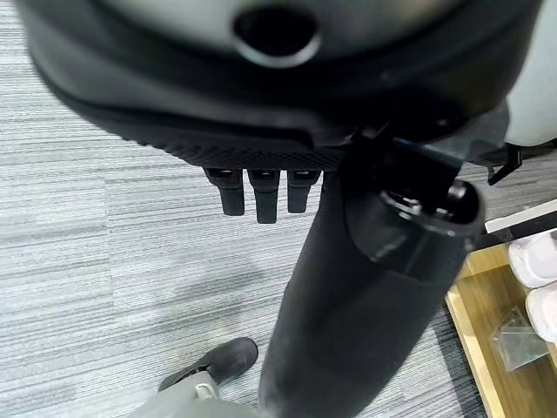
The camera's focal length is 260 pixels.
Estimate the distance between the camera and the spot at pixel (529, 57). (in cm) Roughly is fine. 54
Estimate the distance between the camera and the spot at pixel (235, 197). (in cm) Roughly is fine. 14
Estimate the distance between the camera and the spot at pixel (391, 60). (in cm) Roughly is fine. 4
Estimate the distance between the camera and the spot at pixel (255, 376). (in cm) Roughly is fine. 53
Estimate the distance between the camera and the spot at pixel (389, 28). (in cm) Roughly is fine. 4
